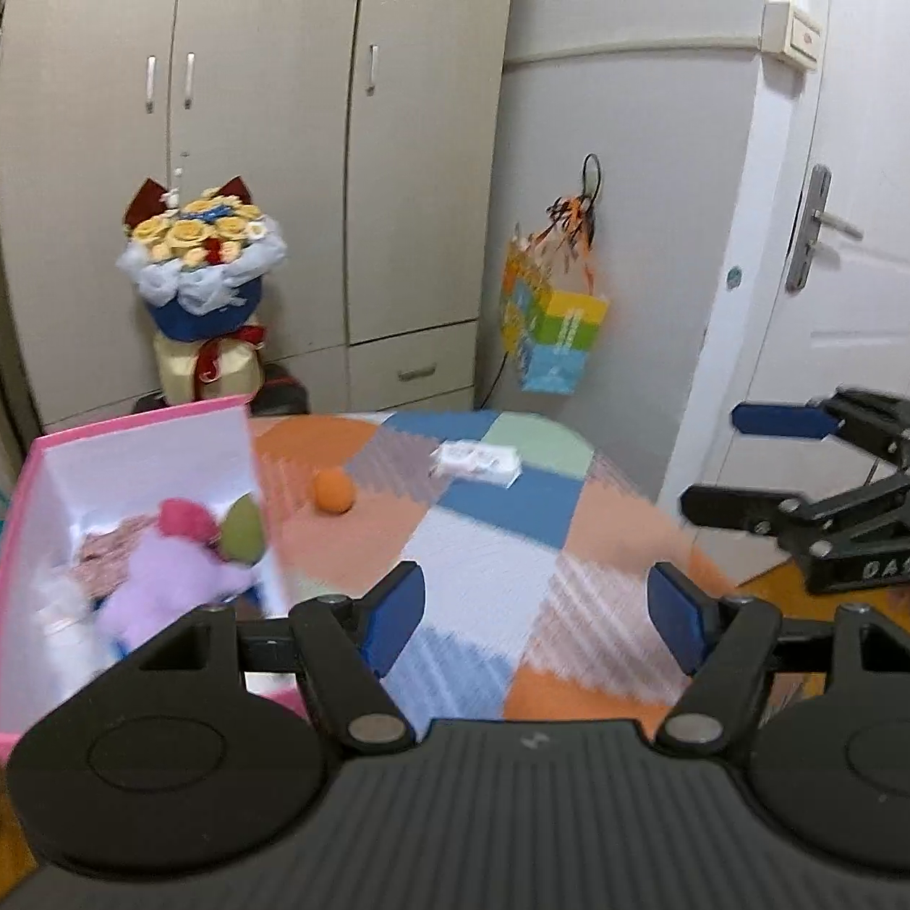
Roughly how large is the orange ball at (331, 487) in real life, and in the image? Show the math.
Real size ~ 4.5 cm
Opposite edges: (330, 466), (333, 516)
Apparent size = sqrt((333 - 330)**2 + (516 - 466)**2) = 50 px
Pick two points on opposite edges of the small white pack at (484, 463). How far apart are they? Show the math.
Real size ~ 9.1 cm
Opposite edges: (430, 456), (521, 468)
Apparent size = sqrt((521 - 430)**2 + (468 - 456)**2) = 92 px
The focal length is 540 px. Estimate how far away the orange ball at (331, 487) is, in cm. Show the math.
Depth = focal length * real size / apparent size = 540 * 4.5 / 50 = 48.6 cm
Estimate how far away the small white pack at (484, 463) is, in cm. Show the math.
Depth = focal length * real size / apparent size = 540 * 9.1 / 92 = 53.4 cm
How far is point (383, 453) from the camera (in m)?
0.564
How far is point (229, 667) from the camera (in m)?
0.066
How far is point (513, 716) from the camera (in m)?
0.329
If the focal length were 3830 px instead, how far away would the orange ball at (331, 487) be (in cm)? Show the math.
Depth = focal length * real size / apparent size = 3830 * 4.5 / 50 = 344.7 cm
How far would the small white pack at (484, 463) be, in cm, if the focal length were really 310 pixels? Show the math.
Depth = focal length * real size / apparent size = 310 * 9.1 / 92 = 30.7 cm
